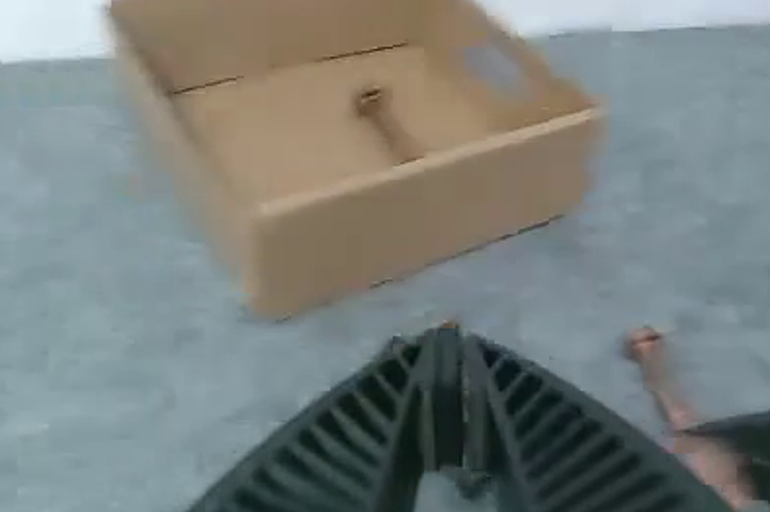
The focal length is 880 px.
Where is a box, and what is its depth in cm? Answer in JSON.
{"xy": [423, 213], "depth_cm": 40.0}
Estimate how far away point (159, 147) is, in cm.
43.8
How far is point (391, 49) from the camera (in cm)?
57.6
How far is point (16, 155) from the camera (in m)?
0.444
